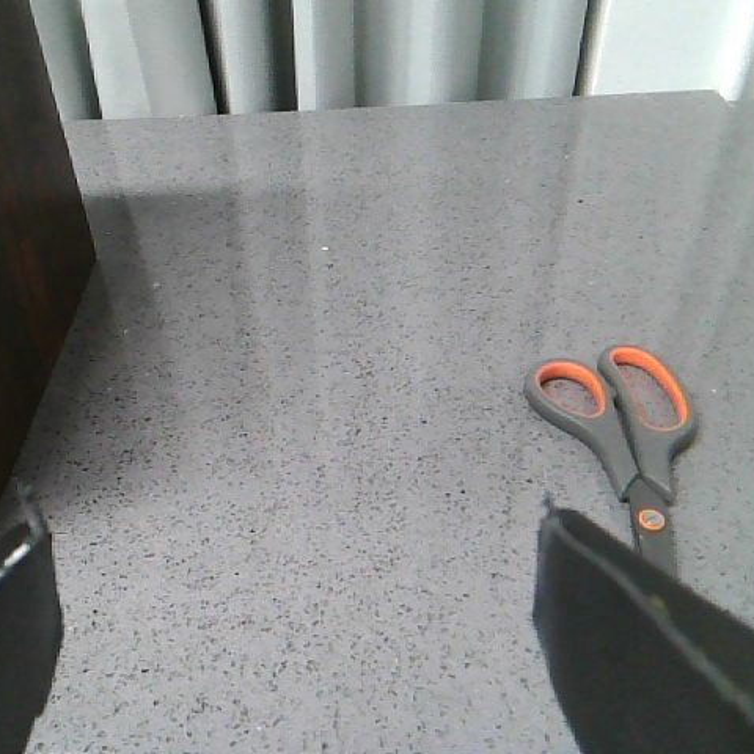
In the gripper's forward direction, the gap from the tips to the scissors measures 22.6 cm.
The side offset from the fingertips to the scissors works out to 16.2 cm to the right.
